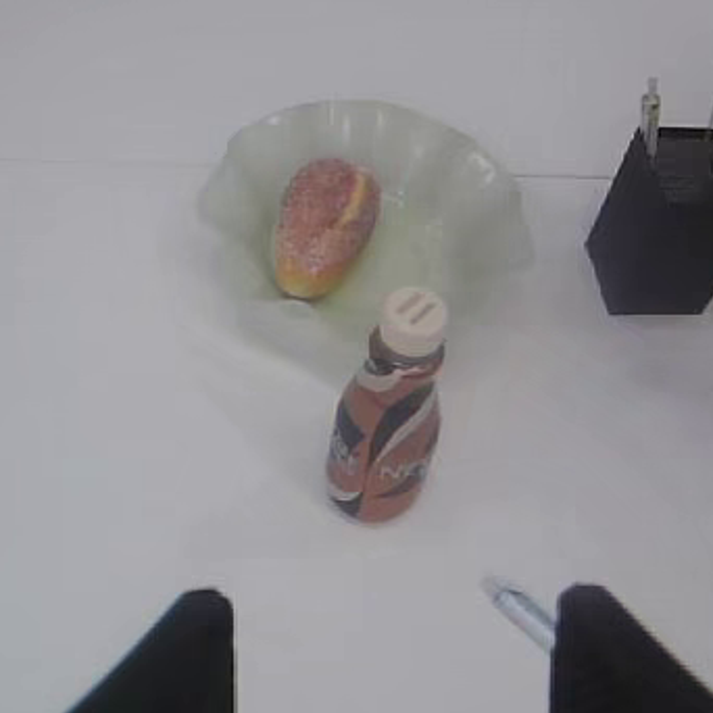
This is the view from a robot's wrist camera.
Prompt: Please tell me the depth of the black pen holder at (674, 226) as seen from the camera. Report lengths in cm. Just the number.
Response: 64.6

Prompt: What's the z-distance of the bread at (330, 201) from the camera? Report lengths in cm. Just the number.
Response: 66.0

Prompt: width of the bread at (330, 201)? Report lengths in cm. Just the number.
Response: 5.9

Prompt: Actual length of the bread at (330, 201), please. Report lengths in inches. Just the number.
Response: 3.8

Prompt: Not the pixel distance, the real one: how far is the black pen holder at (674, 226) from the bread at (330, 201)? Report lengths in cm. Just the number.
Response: 21.8

